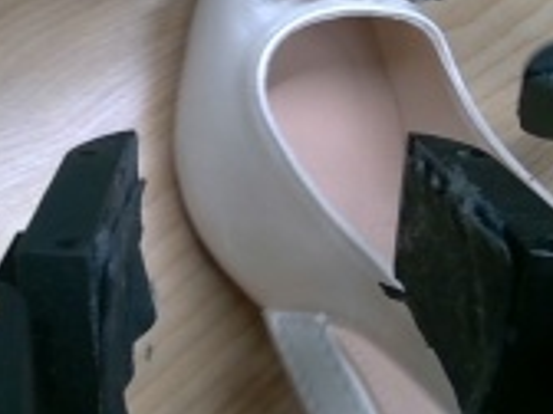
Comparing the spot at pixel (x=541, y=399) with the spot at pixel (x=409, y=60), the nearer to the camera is the spot at pixel (x=541, y=399).
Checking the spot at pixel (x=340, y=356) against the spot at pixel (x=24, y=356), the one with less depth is the spot at pixel (x=24, y=356).
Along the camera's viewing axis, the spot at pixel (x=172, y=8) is 8 inches out.
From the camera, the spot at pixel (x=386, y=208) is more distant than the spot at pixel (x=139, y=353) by 2 inches.
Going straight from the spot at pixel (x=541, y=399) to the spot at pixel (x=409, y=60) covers 6 inches.
